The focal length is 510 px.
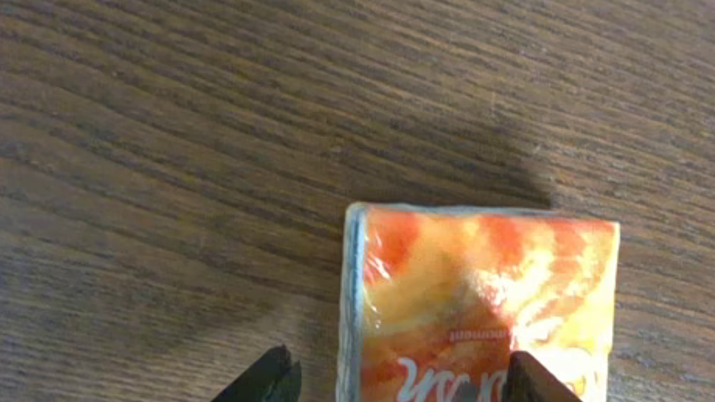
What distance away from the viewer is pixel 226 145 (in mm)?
114

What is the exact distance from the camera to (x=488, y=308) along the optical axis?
3.56 inches

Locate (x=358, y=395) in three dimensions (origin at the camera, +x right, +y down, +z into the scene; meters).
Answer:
(0.000, 0.034, 0.089)

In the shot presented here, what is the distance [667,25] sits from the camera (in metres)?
0.13

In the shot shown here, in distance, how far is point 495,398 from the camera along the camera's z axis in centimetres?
9.2

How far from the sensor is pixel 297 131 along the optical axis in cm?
11.5

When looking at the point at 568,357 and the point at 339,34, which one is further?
the point at 339,34

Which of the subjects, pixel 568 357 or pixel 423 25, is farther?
pixel 423 25

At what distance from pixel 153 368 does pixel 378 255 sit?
0.194 ft

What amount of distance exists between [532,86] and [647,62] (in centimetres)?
3.3

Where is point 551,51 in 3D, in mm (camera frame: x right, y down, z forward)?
(49, -37, 122)

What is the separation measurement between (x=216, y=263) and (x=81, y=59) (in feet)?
0.17

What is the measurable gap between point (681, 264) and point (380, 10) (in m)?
0.10

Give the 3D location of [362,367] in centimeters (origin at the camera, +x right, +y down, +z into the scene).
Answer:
(0.1, 2.9, 8.9)

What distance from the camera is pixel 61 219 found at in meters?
0.11

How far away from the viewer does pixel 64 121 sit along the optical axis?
11.0 centimetres

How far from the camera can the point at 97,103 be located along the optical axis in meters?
0.11

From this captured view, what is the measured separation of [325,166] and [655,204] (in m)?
0.09

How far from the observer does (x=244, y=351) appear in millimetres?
114
